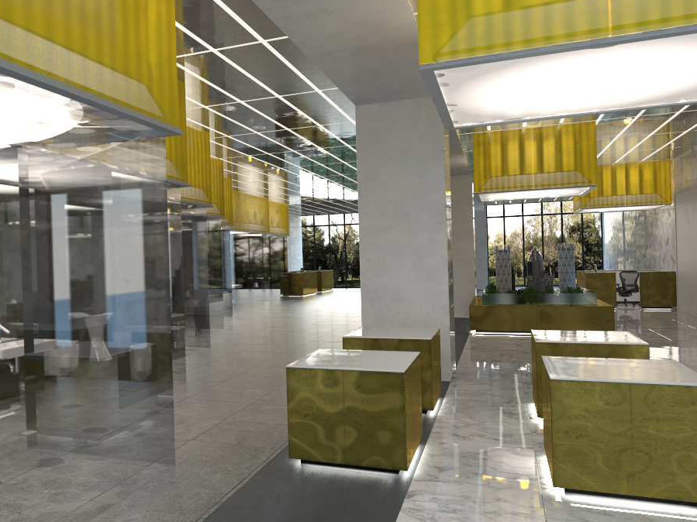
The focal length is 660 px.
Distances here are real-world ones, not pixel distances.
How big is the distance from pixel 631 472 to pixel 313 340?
1309 centimetres

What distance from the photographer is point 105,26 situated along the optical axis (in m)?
5.97

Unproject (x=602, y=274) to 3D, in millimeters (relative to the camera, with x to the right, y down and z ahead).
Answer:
(9967, 563, 30502)

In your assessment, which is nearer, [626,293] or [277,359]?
[277,359]

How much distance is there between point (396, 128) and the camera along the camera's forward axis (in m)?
13.4

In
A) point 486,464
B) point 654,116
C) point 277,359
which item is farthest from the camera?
point 654,116

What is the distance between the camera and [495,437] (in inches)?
363

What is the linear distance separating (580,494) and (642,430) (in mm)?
851

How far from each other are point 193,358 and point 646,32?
1198 centimetres

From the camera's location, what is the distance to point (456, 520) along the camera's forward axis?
630 centimetres

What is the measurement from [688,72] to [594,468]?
4.11 meters

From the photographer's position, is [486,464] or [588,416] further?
[486,464]

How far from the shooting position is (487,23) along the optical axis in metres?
6.55

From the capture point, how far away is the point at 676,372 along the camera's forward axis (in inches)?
293

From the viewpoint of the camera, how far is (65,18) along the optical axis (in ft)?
17.5

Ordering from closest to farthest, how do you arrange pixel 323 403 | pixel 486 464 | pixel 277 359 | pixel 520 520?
pixel 520 520 → pixel 323 403 → pixel 486 464 → pixel 277 359

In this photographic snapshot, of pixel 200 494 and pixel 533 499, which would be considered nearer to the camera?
pixel 200 494

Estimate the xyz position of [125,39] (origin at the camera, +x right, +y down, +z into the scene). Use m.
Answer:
(-2.19, -2.23, 6.34)

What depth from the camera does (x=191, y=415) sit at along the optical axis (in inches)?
390

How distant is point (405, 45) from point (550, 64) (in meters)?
3.34

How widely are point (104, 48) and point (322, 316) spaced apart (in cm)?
2225

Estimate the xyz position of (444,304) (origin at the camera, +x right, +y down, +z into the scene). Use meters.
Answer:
(1.71, 0.82, 13.27)

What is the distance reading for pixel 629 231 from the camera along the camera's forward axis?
40.3 meters
